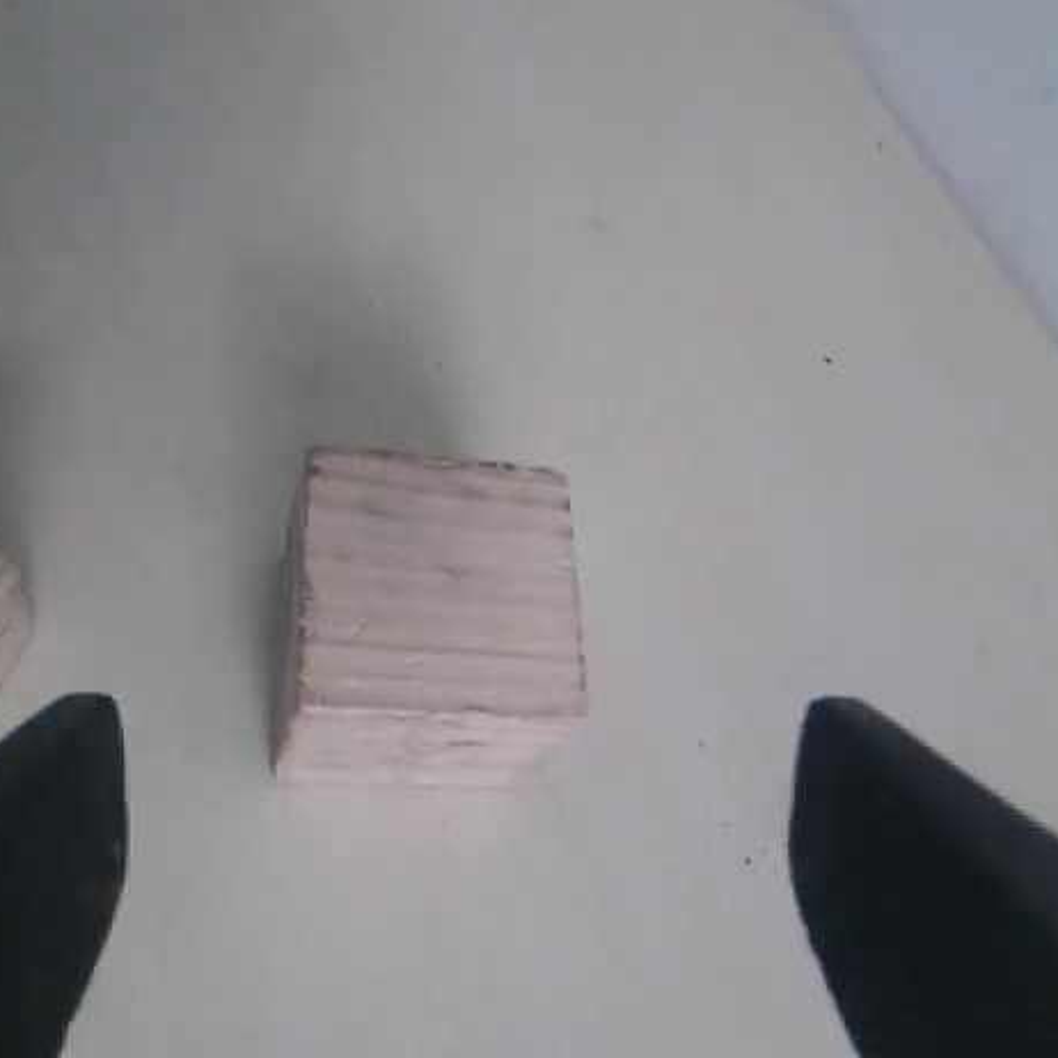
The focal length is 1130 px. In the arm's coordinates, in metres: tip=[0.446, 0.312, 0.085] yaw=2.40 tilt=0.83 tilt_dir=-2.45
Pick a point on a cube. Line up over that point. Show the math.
Cube: pixel (431, 667)
Where the gripper would land: (355, 880)
Gap right in the picture ≈ 0.007 m
Gap up in the picture ≈ 0.028 m
Picture right, in the arm's axes = (cos(yaw), sin(yaw)) = (cos(2.40), sin(2.40)) = (-0.737, 0.675)
Picture up, in the arm's axes = (-sin(yaw), cos(yaw)) = (-0.675, -0.737)
Move = gap right · picture right + gap up · picture up = 0.007 · (-0.737, 0.675) + 0.028 · (-0.675, -0.737) = (-0.024, -0.016) m
Goal = tip + move = (0.446, 0.312) + (-0.024, -0.016) = (0.422, 0.296) m
Distance to move = √((-0.024)² + (-0.016)²) = 0.029 m
Lined up already (within 0.02 m)? 0.029 ≥ 0.02, so no
